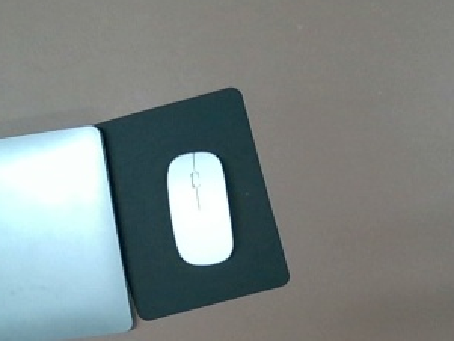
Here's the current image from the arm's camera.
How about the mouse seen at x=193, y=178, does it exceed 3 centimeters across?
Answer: Yes.
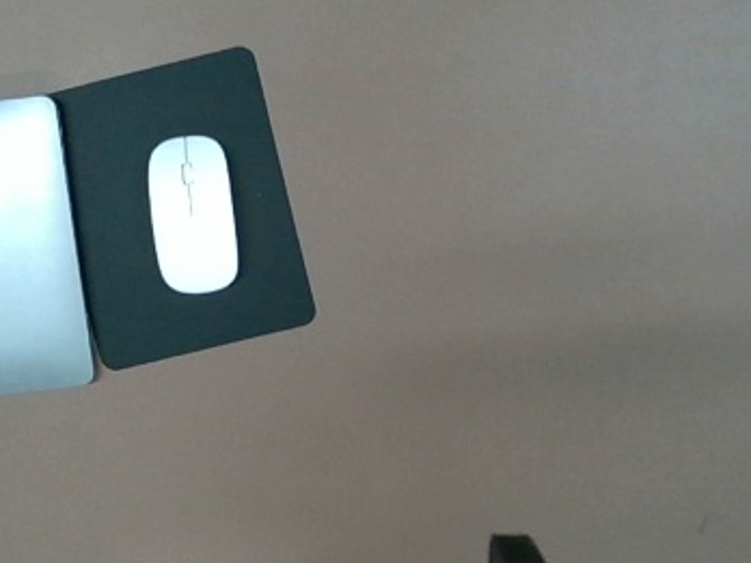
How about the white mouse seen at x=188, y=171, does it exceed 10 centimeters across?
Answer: No.
